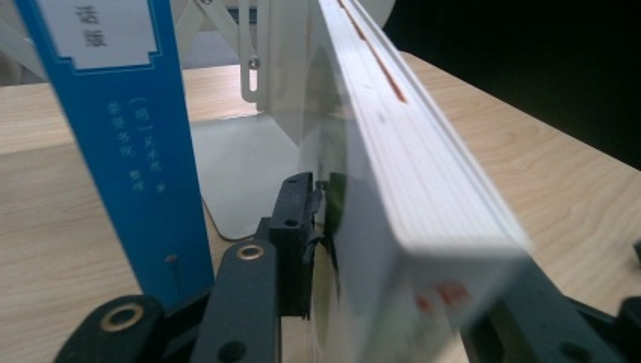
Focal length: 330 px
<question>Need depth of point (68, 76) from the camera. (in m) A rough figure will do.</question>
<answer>0.07 metres.</answer>
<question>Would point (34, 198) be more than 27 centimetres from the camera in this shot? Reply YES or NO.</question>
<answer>NO.</answer>
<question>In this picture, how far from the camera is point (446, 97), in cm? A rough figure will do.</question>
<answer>39 centimetres.</answer>
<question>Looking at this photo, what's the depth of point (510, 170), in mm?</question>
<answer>287 millimetres.</answer>
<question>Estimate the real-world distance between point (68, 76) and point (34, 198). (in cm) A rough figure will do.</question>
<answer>17 centimetres.</answer>
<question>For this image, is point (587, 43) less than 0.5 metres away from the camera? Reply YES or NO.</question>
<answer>NO.</answer>
